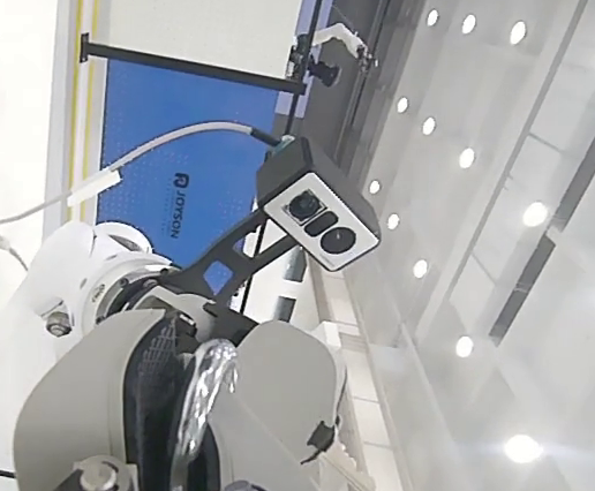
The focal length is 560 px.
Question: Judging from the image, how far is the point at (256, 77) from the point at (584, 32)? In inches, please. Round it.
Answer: 151 in

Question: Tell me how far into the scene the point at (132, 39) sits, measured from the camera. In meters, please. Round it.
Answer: 2.70 m

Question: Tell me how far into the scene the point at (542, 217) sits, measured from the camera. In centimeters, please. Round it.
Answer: 539 cm

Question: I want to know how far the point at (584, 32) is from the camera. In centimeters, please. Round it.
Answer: 547 cm

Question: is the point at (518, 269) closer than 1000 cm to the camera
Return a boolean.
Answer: True

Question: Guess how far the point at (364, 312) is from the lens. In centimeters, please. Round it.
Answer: 724 cm

